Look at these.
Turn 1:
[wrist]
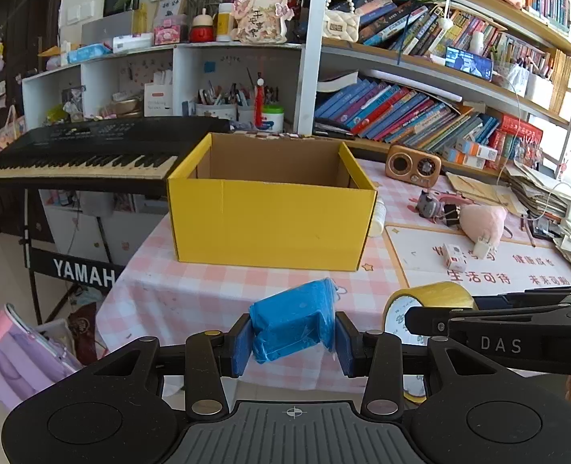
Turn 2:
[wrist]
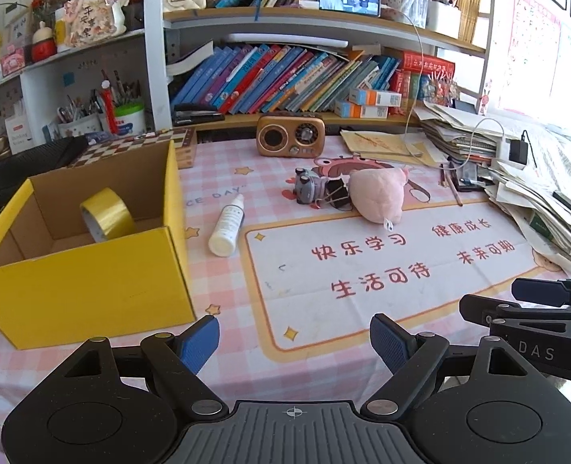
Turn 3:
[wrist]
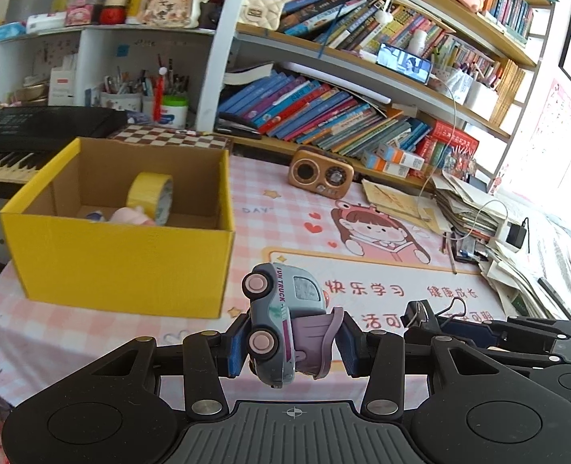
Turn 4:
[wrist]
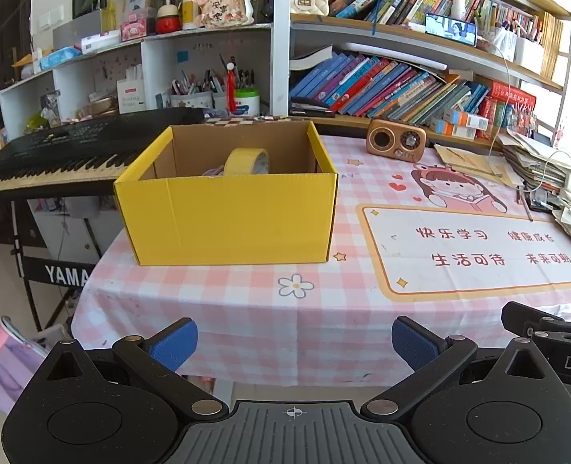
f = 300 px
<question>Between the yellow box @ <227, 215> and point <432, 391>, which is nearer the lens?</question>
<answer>Point <432, 391>.</answer>
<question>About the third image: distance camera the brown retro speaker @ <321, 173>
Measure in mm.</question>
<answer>634 millimeters.</answer>
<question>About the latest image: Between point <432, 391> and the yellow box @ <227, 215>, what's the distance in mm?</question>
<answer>273 millimeters.</answer>
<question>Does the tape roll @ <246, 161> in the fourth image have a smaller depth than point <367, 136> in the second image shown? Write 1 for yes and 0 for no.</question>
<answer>1</answer>
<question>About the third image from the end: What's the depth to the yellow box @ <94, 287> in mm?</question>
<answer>214 millimeters.</answer>
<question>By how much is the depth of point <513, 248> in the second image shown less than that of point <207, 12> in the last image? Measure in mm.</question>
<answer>202 millimeters.</answer>
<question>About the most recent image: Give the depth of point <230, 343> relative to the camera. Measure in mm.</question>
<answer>342 millimeters.</answer>
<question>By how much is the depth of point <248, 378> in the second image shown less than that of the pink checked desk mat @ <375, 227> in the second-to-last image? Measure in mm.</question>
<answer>373 millimeters.</answer>
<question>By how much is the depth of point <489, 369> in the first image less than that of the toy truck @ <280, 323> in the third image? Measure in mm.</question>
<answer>56 millimeters.</answer>
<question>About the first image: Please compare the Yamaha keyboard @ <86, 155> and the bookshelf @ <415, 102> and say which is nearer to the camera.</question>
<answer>The Yamaha keyboard.</answer>
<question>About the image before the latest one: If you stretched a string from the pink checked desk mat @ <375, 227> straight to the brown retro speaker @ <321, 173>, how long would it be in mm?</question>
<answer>163 millimeters.</answer>
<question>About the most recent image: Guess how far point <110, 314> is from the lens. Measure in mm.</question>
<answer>338 millimeters.</answer>
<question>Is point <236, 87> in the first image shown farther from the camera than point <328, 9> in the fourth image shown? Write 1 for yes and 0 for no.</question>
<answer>1</answer>
